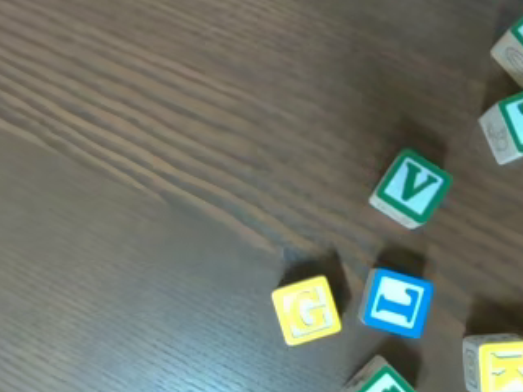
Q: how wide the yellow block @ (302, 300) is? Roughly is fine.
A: 0.03 m
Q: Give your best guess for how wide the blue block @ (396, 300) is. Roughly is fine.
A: 0.03 m
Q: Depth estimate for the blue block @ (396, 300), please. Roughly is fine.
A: 0.27 m
